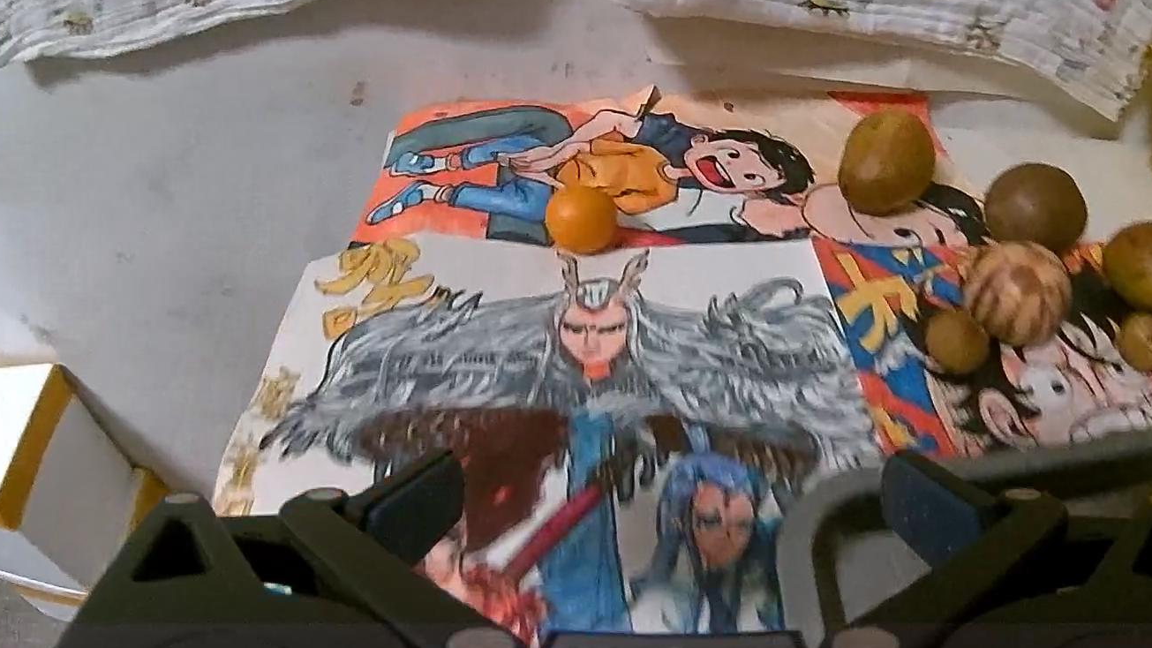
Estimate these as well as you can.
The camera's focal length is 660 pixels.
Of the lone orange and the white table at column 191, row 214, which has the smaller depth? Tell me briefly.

The lone orange is nearer.

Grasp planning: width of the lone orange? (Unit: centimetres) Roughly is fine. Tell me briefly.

Looks like 4cm.

